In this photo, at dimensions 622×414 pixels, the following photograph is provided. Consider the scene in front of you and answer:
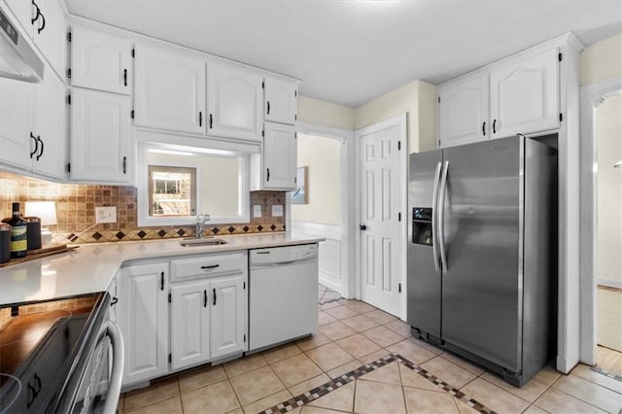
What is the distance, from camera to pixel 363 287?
3.49 meters

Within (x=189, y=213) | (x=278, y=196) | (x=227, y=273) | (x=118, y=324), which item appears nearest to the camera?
(x=118, y=324)

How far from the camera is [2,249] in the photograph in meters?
1.45

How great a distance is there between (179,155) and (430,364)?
267cm

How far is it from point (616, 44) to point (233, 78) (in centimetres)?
284

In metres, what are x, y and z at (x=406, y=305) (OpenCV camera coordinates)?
(0.94, 0.97, 2.81)

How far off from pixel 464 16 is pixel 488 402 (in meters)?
2.43

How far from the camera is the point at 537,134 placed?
219 centimetres

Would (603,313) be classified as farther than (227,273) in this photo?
Yes

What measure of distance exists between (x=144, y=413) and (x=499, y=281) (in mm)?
2354

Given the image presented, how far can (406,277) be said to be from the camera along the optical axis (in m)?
2.77

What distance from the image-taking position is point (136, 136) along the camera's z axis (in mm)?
2086

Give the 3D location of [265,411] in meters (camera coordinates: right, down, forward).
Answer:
(-0.26, 1.20, 1.68)

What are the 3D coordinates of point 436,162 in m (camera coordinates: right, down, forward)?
(1.01, -0.35, 2.30)

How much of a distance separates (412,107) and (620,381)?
2.57 meters

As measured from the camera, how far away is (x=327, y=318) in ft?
9.91

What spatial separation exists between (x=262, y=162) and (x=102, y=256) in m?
1.40

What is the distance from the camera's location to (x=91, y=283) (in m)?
1.18

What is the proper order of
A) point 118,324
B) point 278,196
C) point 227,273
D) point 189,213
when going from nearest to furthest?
point 118,324 → point 227,273 → point 189,213 → point 278,196

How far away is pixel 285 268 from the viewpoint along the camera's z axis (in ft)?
7.72

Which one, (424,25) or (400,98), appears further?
(400,98)

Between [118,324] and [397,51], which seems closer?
[118,324]

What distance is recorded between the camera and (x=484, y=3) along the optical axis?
5.69ft
